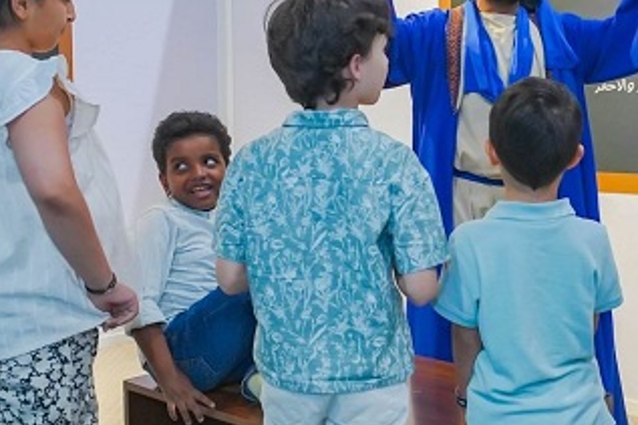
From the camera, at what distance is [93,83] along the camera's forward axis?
424 cm

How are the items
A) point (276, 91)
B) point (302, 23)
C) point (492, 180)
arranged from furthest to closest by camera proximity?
point (276, 91) → point (492, 180) → point (302, 23)

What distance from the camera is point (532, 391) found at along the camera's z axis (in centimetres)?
150

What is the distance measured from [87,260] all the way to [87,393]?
0.26 metres

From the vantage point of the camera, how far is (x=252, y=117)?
4.58m

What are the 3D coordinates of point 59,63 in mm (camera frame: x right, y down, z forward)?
(-388, -225, 1464)

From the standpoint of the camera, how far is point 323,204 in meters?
1.47

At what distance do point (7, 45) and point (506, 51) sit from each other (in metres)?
1.33

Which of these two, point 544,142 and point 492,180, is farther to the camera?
point 492,180

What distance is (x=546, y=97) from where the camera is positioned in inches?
59.0

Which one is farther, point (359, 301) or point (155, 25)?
point (155, 25)

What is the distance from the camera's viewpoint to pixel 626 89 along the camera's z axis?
3.15 meters

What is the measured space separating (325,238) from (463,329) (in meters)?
0.28

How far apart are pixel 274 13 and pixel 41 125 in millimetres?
389

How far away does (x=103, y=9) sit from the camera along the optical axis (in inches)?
167

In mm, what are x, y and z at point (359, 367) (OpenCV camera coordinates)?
(62, 232, 1465)

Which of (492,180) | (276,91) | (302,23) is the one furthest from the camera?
(276,91)

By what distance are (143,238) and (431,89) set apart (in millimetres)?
924

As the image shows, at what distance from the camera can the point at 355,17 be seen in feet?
4.75

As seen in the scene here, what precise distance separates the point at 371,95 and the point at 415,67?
109cm

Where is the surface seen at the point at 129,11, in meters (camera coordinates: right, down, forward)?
(-0.84, -0.90, 4.33)

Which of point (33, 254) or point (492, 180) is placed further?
point (492, 180)

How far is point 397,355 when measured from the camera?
150cm
